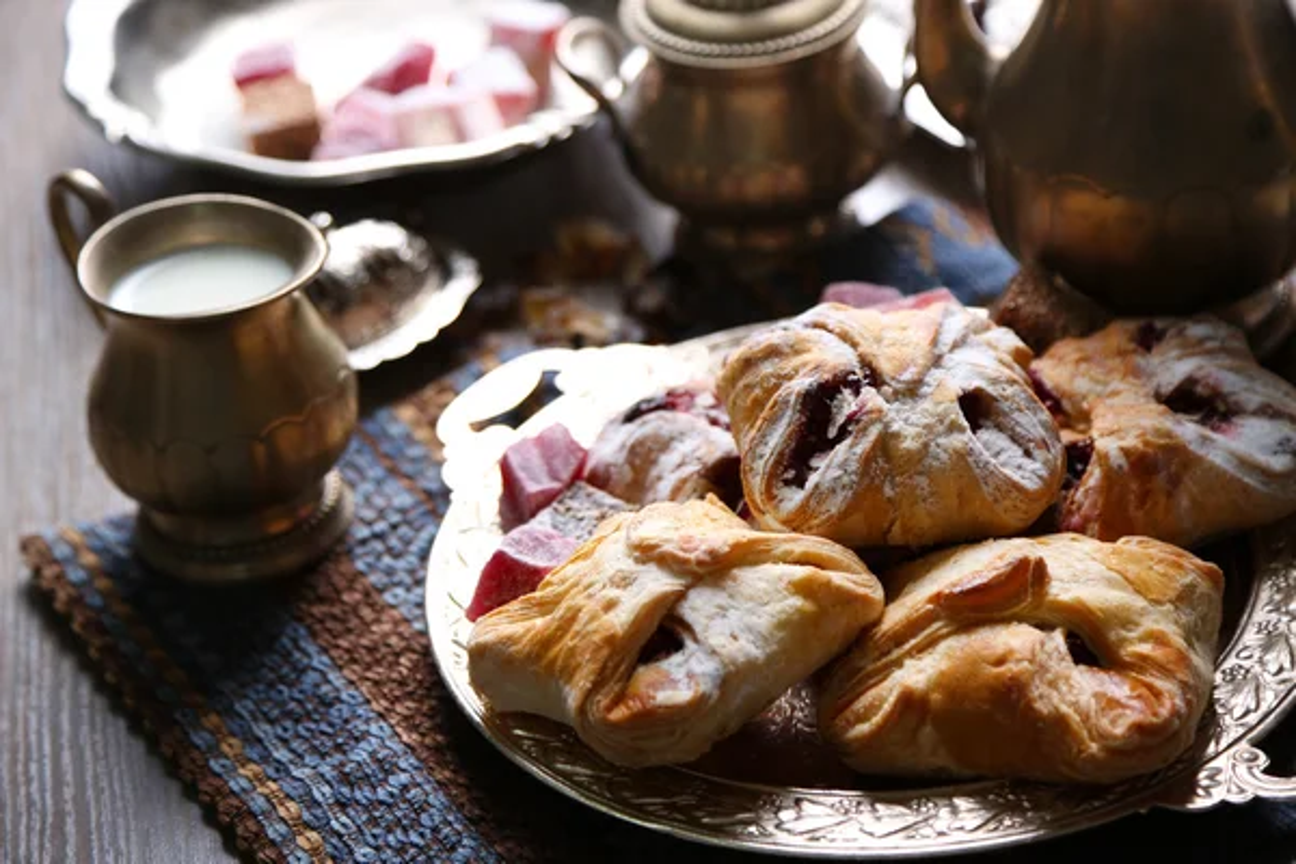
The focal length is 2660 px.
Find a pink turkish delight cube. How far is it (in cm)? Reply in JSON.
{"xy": [519, 567], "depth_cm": 61.4}
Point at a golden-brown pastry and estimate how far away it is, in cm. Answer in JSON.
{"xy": [672, 629], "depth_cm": 57.2}
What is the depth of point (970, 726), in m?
0.556
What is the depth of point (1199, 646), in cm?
57.2
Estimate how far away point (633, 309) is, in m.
0.776
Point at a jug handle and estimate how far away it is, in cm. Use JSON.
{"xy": [63, 214], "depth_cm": 70.0}
